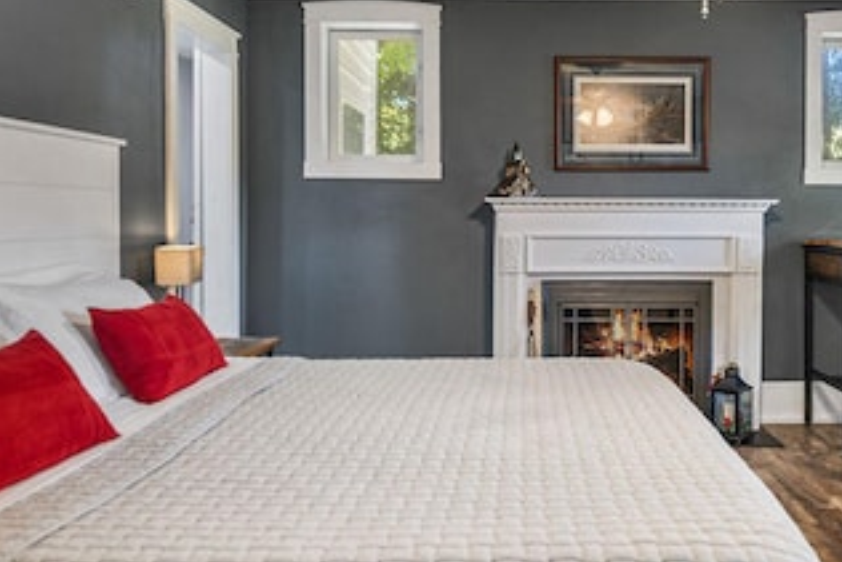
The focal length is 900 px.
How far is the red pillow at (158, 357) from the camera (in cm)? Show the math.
Edge pixels: (104, 308), (152, 404)
Physical span ≈ 30.0 cm
Apparent span = √((152 − 104)² + (404 − 308)²) = 107 px
Distance from the camera = focal length × physical span ÷ apparent span = 900 × 30.0 ÷ 107 = 252.3 cm
